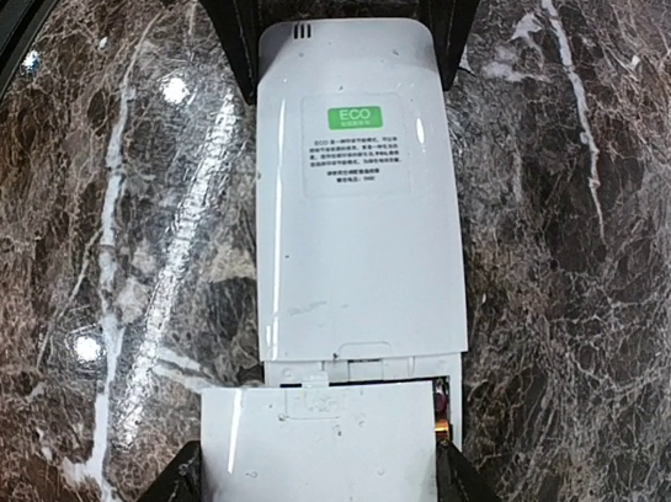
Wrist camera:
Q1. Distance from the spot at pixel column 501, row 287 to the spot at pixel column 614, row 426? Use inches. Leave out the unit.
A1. 2.7

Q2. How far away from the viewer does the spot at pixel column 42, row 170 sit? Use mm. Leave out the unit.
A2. 127

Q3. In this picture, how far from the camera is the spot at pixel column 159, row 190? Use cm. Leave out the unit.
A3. 12.7

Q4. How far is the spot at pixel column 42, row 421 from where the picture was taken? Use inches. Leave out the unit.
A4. 4.5

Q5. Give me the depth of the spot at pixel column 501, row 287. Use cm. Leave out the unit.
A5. 12.4

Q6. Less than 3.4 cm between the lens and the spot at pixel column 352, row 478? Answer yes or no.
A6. no

